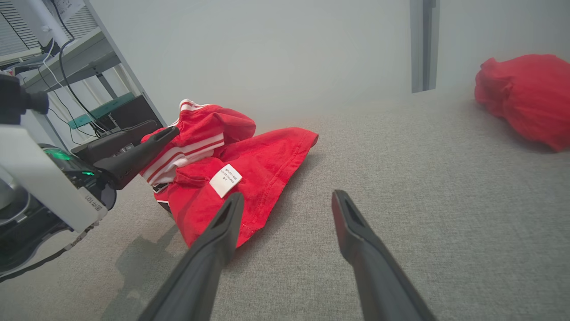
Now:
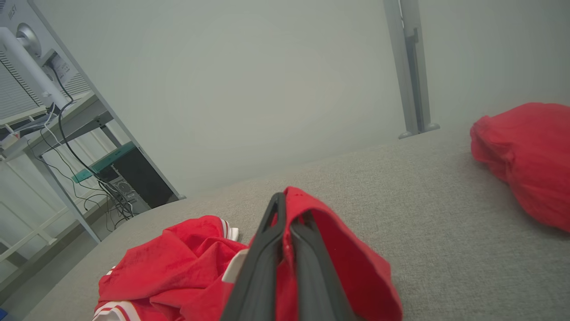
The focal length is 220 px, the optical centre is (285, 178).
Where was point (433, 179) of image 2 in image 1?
[439, 117]
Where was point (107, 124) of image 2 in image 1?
[104, 72]
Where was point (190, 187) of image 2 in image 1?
hidden
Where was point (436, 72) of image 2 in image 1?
[447, 40]
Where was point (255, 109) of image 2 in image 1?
[267, 61]
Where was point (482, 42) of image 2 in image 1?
[495, 14]
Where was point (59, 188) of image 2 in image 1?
[53, 134]
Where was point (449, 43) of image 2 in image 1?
[464, 12]
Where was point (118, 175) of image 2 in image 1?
[116, 126]
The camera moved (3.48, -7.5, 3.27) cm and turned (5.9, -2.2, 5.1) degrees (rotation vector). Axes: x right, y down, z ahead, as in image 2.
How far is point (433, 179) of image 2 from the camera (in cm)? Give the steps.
Same point in image 1: (439, 117)
Lens distortion: small
Without the rotation = (439, 117) rotated by (-5.9, 2.2, -5.1) degrees = (443, 126)
Parallax in y = 126 - 179 = -53 px
Pixels from centre = 126 - 178 = -52 px
Depth = (focal length * move down - pixels from centre * move ahead) / parallax = (220 * (-7.5) - (-52) * 3.27) / (-53) = (-1650 - (-170.04)) / (-53) = -1479.96 / (-53) = 27.9 cm
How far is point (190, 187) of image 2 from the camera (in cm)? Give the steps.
Same point in image 1: hidden, so can't triangulate
Depth by eye: about 96.8 cm
